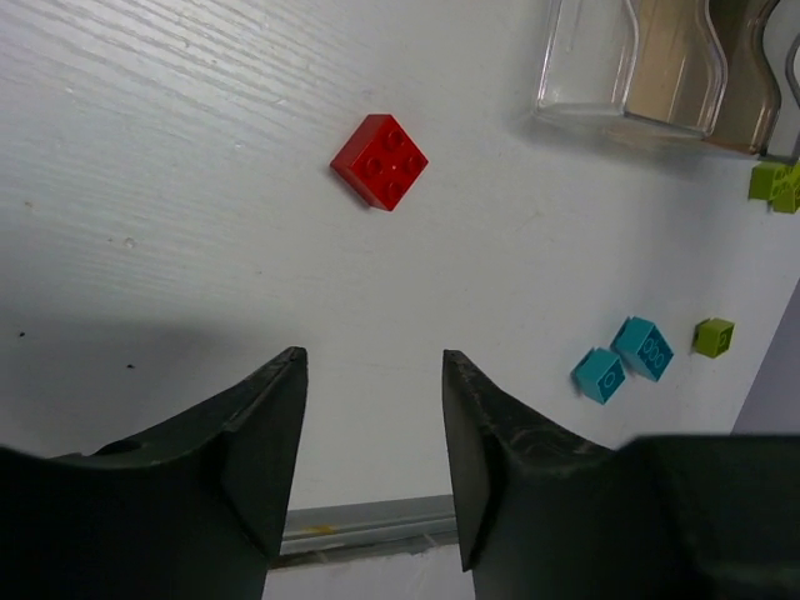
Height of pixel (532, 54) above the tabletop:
0 centimeters
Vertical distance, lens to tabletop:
21 centimeters
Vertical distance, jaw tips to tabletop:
10 centimeters
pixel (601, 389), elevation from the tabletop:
2 centimeters
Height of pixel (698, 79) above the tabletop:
5 centimeters
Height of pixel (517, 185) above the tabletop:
0 centimeters
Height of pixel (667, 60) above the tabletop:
3 centimeters
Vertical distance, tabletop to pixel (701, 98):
6 centimeters
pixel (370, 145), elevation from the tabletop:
2 centimeters
